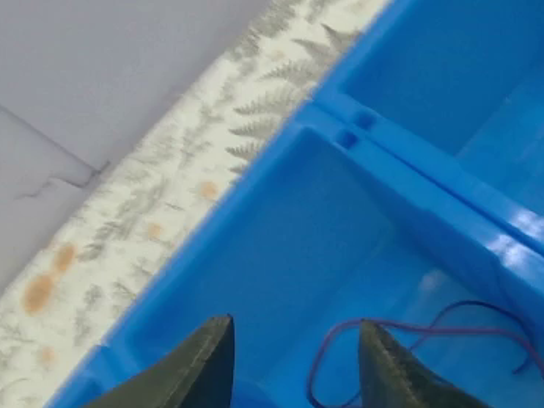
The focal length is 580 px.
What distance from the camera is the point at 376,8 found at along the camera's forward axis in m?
0.441

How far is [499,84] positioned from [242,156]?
198 mm

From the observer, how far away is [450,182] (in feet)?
0.689

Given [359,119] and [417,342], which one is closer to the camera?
[359,119]

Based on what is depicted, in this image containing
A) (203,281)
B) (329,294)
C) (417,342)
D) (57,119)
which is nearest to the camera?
(203,281)

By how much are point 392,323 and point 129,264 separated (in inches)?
9.39

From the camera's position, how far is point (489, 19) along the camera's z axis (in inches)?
11.52

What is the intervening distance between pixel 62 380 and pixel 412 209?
0.345 meters

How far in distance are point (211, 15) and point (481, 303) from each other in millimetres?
347

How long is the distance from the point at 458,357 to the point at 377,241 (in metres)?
0.081

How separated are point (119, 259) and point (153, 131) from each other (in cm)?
12.3

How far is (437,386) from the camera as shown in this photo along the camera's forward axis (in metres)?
0.094

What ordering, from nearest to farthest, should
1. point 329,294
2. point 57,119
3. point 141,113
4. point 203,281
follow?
point 203,281 → point 329,294 → point 57,119 → point 141,113

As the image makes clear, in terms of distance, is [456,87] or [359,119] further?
[456,87]

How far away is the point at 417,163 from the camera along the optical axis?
222 millimetres

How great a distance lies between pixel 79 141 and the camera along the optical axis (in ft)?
1.705

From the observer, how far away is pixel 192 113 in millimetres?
509

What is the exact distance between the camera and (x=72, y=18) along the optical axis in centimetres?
46.5

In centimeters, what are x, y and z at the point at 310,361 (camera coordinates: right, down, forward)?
(2.3, 9.3, 33.1)

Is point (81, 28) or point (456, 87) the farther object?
point (81, 28)

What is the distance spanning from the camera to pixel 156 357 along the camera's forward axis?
27.2 centimetres

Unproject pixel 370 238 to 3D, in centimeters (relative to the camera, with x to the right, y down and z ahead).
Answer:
(5.6, 2.0, 32.6)

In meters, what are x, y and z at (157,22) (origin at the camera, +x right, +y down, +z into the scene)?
(-0.094, -0.148, 0.497)
